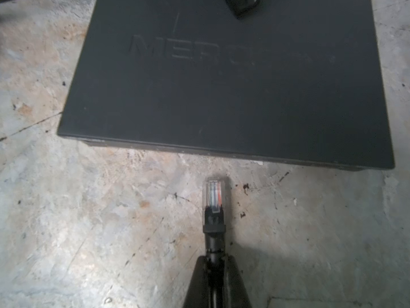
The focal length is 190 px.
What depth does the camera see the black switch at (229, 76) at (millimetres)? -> 102 millimetres
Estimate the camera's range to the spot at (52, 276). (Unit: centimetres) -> 10.0 centimetres
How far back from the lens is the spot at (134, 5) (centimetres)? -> 11.3 centimetres
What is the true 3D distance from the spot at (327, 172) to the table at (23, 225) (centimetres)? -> 17.0 centimetres
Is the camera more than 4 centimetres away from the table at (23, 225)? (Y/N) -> Y
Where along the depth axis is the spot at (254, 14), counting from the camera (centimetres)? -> 11.2 centimetres
